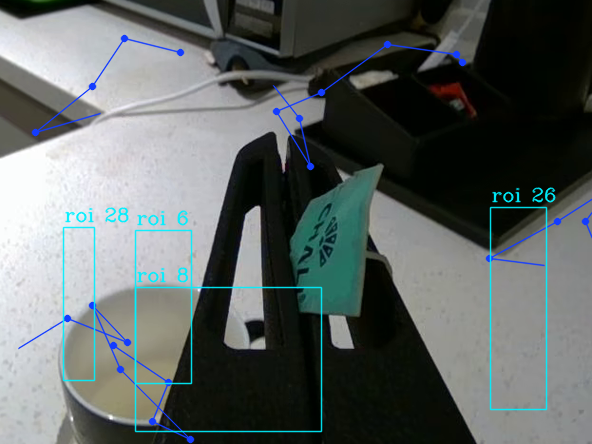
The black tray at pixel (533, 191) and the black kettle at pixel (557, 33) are 6.8 inches apart.
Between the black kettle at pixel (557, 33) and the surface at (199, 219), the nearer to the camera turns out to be the surface at (199, 219).
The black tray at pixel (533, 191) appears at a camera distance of 24.6 inches.
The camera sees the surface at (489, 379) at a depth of 17.1 inches.
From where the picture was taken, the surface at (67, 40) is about 34.8 inches away.
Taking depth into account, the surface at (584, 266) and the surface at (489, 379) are 6.8 inches apart.
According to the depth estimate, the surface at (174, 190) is 22.9 inches from the camera.
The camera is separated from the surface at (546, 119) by 27.7 inches.
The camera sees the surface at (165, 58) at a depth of 33.3 inches.
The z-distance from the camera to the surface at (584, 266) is 21.5 inches.
